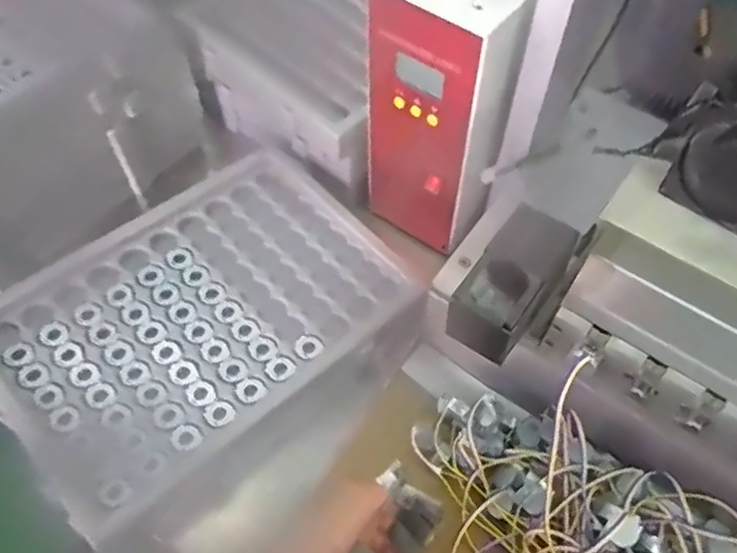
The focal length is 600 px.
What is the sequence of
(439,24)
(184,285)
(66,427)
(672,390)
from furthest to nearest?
(184,285)
(66,427)
(439,24)
(672,390)

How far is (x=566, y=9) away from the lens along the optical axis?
0.477 meters

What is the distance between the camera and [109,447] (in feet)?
1.880

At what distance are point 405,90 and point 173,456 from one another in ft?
1.332

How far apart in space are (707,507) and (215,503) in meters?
0.464

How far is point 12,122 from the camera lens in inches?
25.00

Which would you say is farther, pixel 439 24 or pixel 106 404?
pixel 106 404

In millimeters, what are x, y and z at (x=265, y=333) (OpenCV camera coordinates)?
(-106, 60, 636)

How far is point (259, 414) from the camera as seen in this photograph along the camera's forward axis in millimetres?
582

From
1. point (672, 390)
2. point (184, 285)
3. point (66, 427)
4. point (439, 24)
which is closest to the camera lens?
point (672, 390)

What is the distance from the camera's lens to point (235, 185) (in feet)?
2.476

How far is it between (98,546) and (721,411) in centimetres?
50.7

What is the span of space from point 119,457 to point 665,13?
0.699 m

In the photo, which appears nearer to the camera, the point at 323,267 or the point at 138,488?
the point at 138,488

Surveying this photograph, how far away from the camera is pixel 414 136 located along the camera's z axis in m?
0.627

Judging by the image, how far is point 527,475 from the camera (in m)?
0.526

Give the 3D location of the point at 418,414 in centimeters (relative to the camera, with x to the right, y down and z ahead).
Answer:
(4.9, 13.2, 57.0)

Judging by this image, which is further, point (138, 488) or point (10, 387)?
point (10, 387)

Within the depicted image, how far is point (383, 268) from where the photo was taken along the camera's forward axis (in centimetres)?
69.2

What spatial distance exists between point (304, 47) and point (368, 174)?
0.850 ft

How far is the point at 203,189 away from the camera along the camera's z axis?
747mm

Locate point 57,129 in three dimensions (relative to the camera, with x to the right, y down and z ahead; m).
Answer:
(-0.322, -0.152, 0.670)

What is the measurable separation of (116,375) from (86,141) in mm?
271
